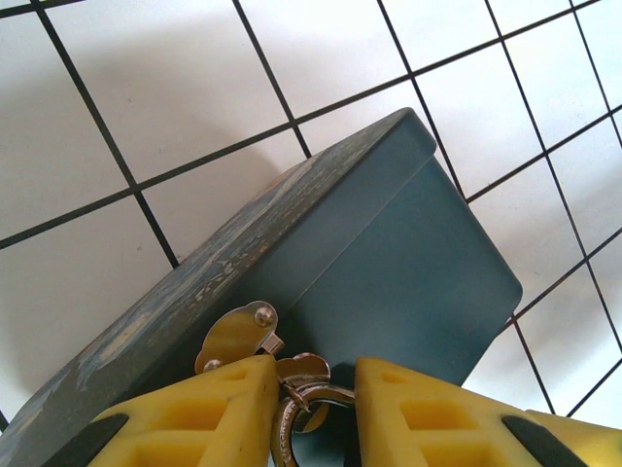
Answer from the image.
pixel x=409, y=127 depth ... 113 millimeters
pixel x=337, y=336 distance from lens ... 103 millimeters
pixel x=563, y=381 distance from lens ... 314 millimeters
